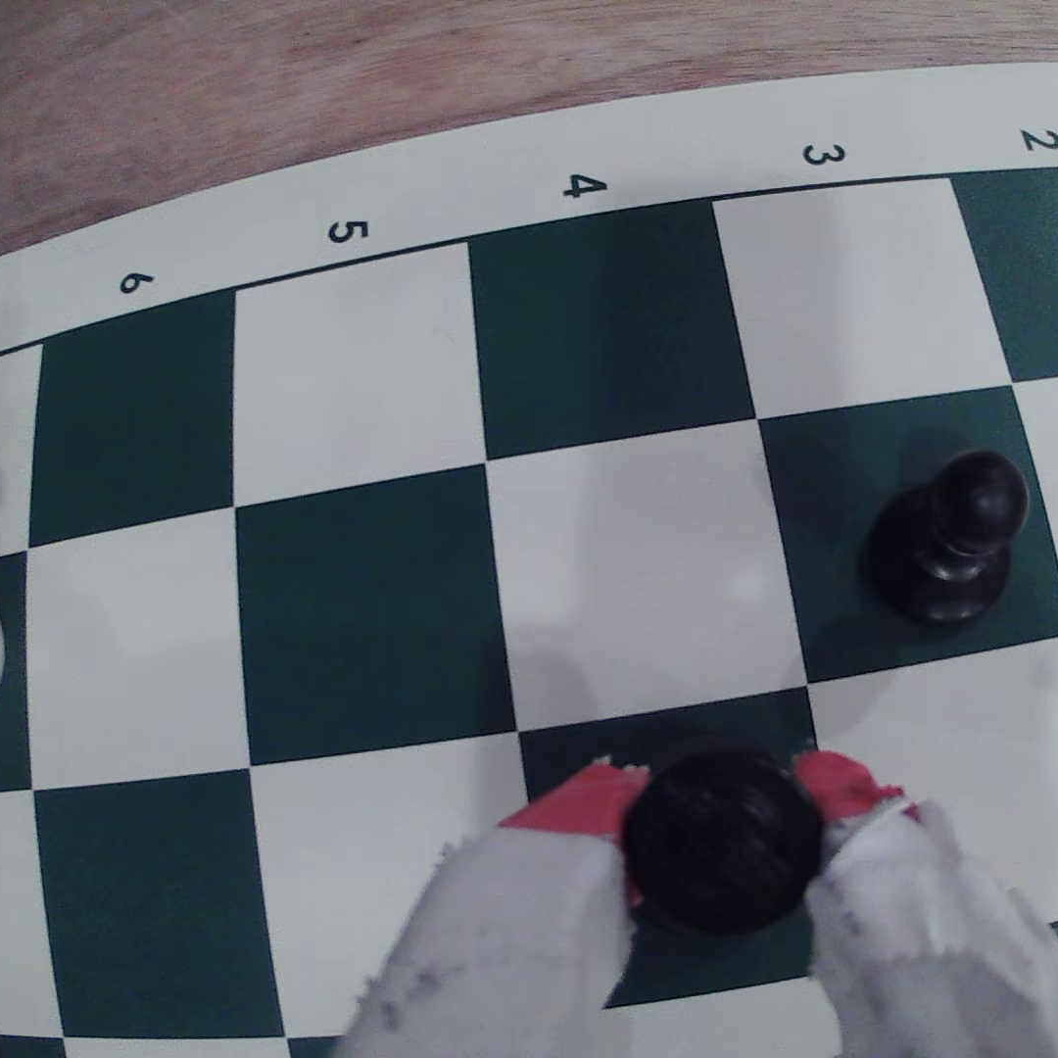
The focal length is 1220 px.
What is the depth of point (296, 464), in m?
0.162
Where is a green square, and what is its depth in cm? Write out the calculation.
Location: (612, 361)
Opposite edges: (478, 347), (732, 307)
Span in pixels = √((732 - 478)² + (347 - 307)²) = 257 px
True span ≈ 3.6 cm
Depth = focal length · true span / span in pixels = 1220 · 3.6 / 257 = 17.1 cm
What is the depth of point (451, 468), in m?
0.162
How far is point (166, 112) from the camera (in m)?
0.186
